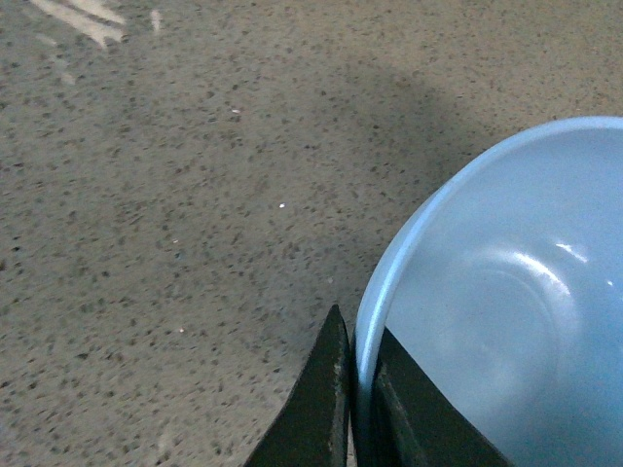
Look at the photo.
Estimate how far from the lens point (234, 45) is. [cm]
Around 16.8 cm.
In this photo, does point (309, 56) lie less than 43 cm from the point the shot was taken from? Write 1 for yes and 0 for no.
1
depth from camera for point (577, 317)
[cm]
Around 13.6 cm.
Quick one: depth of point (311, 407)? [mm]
Around 65 mm.
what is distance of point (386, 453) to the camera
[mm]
Around 69 mm.
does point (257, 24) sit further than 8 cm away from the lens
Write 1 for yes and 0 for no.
1
